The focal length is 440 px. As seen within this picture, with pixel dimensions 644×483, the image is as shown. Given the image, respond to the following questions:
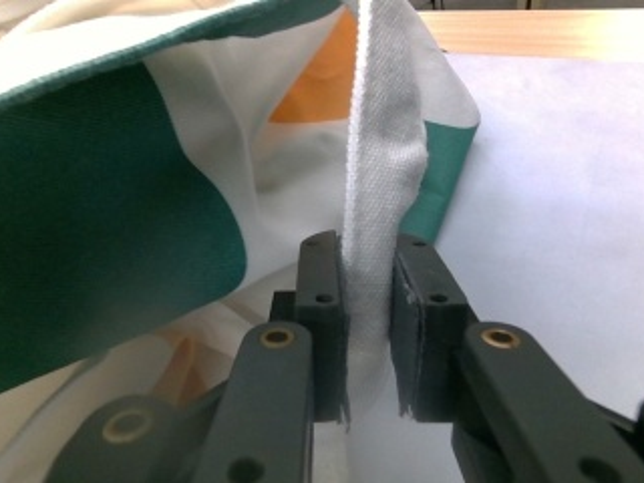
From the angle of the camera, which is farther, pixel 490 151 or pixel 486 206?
pixel 490 151

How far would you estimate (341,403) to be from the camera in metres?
0.08

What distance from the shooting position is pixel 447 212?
0.759ft

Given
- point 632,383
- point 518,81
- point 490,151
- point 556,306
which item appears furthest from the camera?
point 518,81

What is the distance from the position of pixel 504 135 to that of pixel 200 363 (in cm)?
20.7

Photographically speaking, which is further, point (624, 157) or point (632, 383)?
point (624, 157)

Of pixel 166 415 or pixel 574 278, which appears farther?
pixel 574 278

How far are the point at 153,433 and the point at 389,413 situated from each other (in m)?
0.14

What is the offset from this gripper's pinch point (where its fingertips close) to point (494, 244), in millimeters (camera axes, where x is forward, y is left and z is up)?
(100, -75, 5)

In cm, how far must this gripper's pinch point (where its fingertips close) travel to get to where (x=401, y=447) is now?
9.5

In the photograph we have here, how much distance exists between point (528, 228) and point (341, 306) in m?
0.17

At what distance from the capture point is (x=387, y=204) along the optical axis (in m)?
0.10

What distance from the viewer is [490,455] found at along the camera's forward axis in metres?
0.06

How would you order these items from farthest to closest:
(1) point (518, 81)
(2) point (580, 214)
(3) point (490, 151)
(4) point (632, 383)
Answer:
(1) point (518, 81)
(3) point (490, 151)
(2) point (580, 214)
(4) point (632, 383)

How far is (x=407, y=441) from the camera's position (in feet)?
0.56

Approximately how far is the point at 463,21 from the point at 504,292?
0.929 feet

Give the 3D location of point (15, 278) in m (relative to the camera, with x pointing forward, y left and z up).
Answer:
(0.126, 0.089, -0.011)

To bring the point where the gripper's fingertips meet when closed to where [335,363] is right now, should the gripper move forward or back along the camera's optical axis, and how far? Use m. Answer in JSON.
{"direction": "back", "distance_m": 0.034}

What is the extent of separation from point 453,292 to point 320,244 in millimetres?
40

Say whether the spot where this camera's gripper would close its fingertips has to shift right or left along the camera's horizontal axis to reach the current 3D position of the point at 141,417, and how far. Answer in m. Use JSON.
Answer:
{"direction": "left", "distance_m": 0.033}

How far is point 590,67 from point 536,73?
31 millimetres

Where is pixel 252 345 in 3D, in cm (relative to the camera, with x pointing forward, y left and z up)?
(6.9, 1.1, -1.6)

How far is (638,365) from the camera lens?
6.49 inches

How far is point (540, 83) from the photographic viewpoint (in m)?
0.28

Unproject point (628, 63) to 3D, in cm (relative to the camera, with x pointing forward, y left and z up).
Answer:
(26.5, -18.8, 10.9)

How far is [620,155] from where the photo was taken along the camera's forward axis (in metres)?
0.23

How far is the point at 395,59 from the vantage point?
94 millimetres
